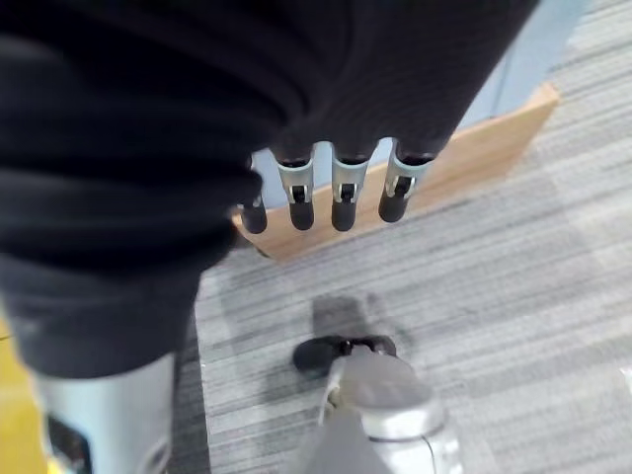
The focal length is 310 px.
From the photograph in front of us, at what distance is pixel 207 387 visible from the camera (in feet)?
1.900

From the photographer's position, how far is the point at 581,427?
0.479 metres

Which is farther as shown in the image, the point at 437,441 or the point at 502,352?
the point at 502,352

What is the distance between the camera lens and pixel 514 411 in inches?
19.62

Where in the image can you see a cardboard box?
(474, 158)

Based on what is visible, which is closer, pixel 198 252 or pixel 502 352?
pixel 198 252

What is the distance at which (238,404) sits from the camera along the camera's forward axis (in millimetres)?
560

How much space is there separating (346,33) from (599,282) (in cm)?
69.1

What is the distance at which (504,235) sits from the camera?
1.914 feet

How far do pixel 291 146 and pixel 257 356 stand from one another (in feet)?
1.719

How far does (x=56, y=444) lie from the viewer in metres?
0.103

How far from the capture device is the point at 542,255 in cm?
56.0

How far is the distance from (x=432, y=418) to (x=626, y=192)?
629 millimetres

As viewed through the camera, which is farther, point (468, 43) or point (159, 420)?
point (159, 420)

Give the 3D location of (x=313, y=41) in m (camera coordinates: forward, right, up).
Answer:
(0.062, 0.003, 0.041)

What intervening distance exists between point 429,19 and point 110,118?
0.209 feet

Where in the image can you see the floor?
(513, 296)

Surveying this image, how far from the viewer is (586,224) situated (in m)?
0.561

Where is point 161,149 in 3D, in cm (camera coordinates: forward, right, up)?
(5.5, -2.4, 1.8)
